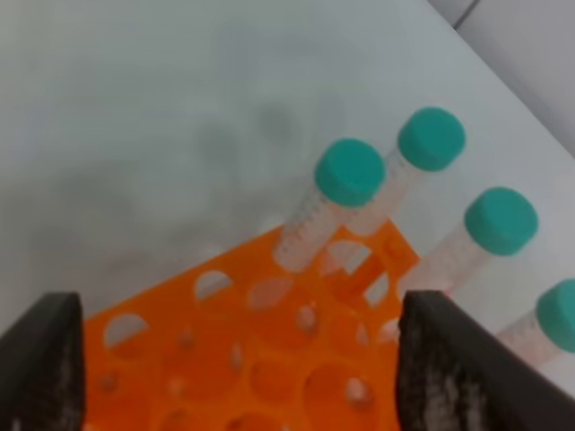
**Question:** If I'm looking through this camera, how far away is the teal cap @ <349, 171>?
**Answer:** 22.9 cm from the camera.

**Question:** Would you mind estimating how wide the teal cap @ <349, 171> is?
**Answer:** About 1.9 cm.

